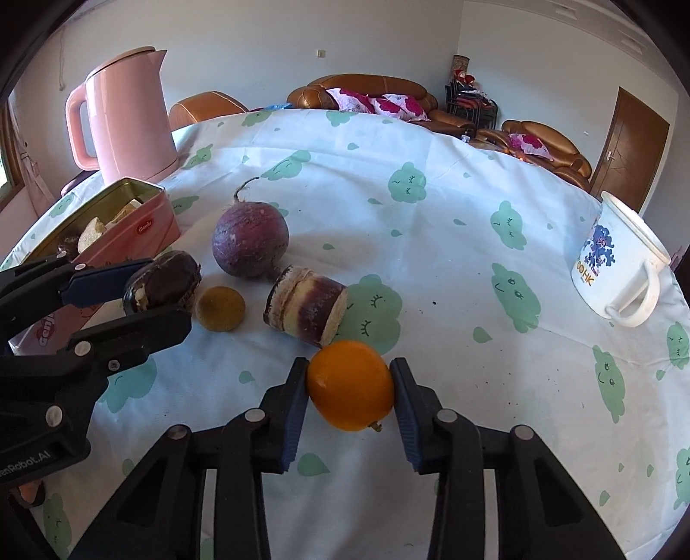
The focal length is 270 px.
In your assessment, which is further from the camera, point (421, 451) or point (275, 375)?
point (275, 375)

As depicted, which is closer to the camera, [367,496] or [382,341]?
[367,496]

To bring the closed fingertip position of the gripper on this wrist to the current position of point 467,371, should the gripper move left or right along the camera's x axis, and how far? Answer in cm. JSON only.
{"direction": "right", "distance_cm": 6.5}

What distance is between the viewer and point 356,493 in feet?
0.300

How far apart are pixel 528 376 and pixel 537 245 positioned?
17.1cm

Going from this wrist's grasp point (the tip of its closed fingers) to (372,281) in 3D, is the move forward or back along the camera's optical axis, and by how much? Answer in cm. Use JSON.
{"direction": "forward", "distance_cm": 4.5}

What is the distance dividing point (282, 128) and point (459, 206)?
257 mm

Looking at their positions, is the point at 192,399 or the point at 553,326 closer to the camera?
the point at 192,399

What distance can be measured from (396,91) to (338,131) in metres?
3.017

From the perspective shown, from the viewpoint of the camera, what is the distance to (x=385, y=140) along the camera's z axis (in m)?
0.281

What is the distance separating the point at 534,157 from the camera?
2.099 metres

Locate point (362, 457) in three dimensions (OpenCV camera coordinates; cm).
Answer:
(0.6, 7.2, 10.3)

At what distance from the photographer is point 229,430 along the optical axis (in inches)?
2.59

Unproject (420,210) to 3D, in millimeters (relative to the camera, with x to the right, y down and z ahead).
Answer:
(70, -84, 242)

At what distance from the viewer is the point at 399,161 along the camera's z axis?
0.916ft

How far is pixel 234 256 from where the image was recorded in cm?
14.3

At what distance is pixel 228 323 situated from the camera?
0.135 meters

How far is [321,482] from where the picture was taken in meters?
0.094

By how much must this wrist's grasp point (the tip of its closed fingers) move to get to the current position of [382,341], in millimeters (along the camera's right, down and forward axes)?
(18, -12, 15)

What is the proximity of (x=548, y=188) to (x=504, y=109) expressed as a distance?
4146 mm

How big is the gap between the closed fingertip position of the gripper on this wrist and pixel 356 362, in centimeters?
2.8

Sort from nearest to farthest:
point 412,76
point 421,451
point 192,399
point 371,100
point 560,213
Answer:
point 421,451 < point 192,399 < point 560,213 < point 371,100 < point 412,76

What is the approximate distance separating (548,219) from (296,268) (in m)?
0.285

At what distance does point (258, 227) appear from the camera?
0.144 m

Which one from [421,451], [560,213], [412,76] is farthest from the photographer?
[412,76]

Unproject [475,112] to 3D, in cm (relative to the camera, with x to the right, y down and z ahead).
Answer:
(174.2, -253.1, 266.2)

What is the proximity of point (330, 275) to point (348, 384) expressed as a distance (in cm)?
9.3
